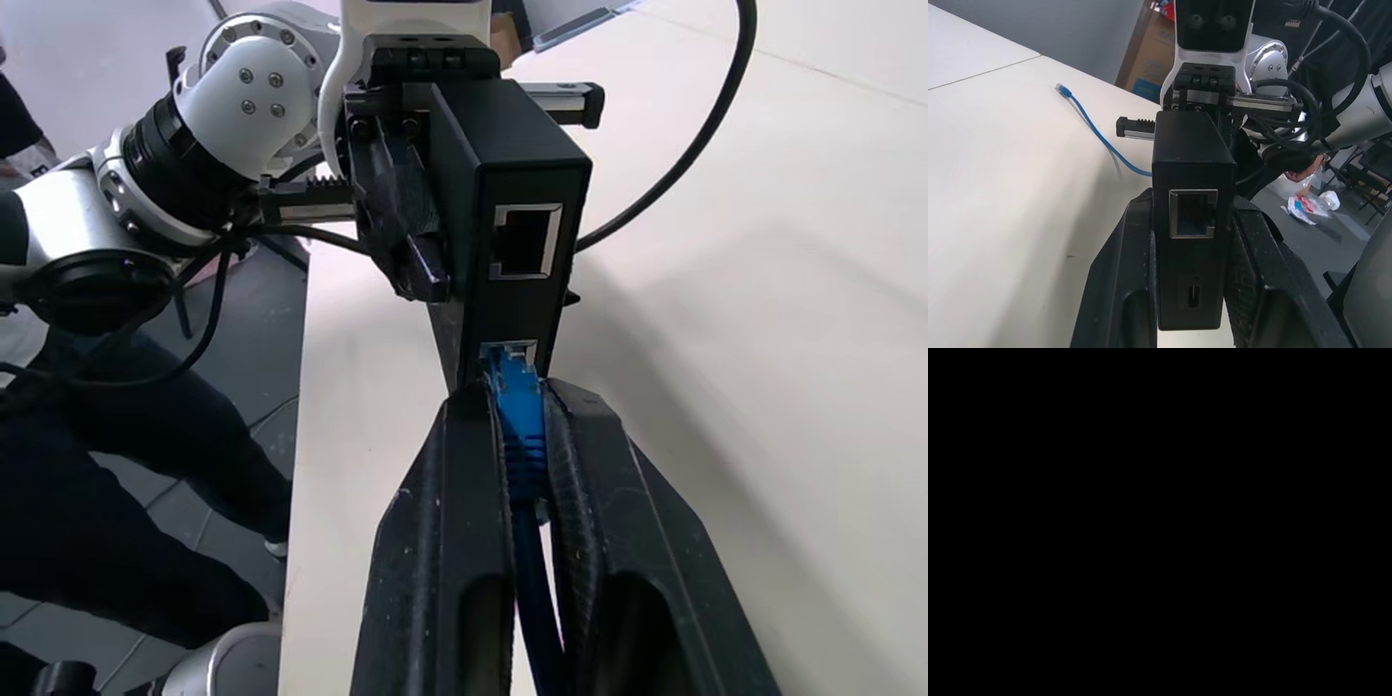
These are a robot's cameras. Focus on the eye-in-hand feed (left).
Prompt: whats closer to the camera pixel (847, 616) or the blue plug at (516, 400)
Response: blue plug at (516, 400)

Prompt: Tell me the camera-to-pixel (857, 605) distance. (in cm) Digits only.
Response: 16.6

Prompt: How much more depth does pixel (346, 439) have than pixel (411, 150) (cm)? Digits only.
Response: 17.2

